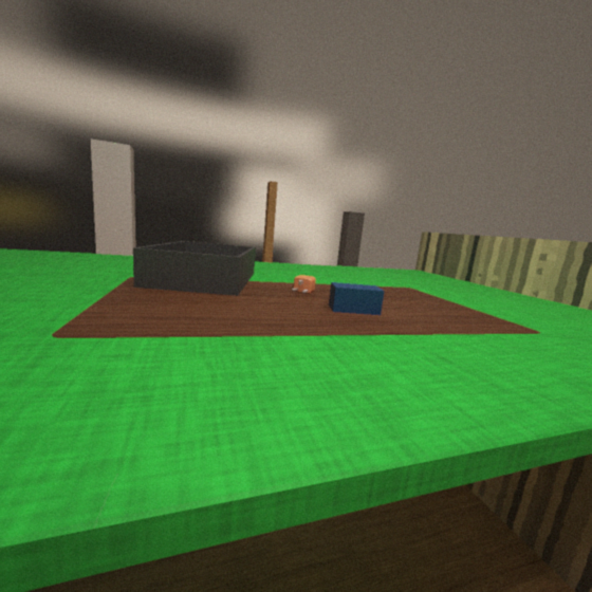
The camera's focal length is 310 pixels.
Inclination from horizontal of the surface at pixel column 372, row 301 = 90°
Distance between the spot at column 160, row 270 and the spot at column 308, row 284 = 280 mm
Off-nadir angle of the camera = 77°
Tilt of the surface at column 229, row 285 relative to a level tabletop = 90°
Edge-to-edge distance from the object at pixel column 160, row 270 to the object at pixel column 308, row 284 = 100 mm
